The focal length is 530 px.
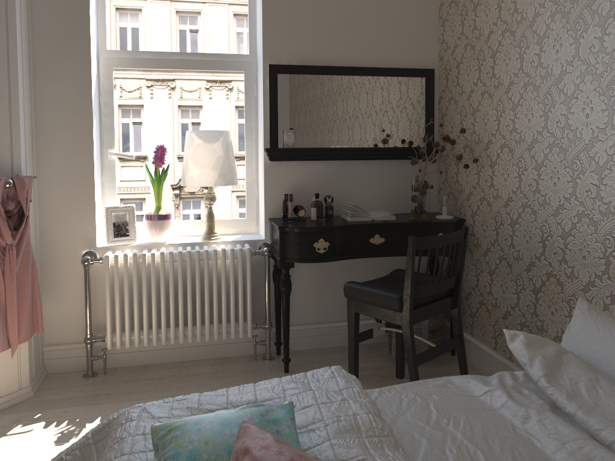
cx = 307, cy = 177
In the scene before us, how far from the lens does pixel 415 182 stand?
3108 mm

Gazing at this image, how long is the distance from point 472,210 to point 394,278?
659 millimetres

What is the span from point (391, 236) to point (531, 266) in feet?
2.45

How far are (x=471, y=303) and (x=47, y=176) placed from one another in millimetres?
2472

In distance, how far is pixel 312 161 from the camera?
3.22 m

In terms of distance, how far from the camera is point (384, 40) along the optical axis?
3.29m

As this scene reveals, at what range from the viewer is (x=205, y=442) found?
3.60 feet

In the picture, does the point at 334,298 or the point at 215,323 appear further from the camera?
the point at 334,298

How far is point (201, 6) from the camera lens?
3.31 metres

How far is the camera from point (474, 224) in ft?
9.79

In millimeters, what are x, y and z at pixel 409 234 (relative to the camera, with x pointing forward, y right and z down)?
(2965, 573, 320)

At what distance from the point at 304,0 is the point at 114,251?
1827mm

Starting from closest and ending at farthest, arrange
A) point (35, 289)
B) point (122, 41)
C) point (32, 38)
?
1. point (35, 289)
2. point (32, 38)
3. point (122, 41)

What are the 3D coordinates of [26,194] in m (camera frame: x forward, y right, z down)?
(2.58, -1.37, 0.09)

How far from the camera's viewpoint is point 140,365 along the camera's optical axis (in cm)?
304

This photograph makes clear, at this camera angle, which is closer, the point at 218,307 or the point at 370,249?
the point at 370,249

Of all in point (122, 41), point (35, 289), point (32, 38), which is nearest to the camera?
point (35, 289)

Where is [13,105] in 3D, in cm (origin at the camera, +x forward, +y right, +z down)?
(256, -142, -35)

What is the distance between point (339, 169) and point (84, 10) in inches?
66.8

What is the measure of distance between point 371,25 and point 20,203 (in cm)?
219

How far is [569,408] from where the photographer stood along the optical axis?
144cm

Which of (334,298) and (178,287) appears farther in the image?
(334,298)

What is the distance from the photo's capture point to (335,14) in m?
3.21
